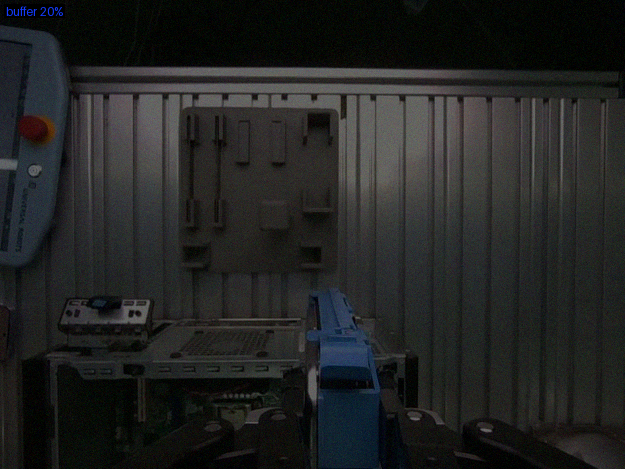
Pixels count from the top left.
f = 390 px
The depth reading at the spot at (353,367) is 5.1 inches.
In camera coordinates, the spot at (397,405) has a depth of 4.9 inches.
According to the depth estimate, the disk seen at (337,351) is 5.3 inches from the camera.
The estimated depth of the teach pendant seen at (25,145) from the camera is 18.6 inches.
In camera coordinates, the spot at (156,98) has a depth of 20.2 inches.
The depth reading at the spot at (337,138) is 20.2 inches.
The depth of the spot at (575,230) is 20.8 inches.
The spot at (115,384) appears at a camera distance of 19.6 inches.
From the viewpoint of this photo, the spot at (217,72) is 20.2 inches away.
